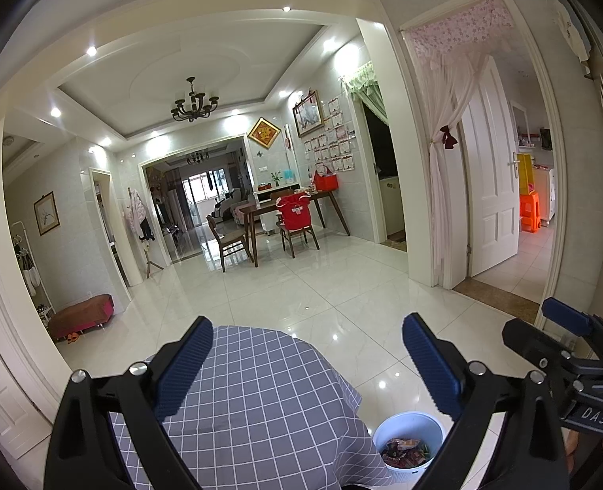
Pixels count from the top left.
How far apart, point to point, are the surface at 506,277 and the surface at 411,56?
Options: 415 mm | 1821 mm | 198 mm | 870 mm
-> 1821 mm
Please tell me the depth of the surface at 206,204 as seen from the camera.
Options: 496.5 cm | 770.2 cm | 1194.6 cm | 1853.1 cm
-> 496.5 cm
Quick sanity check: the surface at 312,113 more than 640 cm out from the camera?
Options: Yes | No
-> No
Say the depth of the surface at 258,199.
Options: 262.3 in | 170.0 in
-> 170.0 in
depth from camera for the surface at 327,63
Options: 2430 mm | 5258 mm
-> 2430 mm
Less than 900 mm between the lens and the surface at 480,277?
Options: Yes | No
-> No
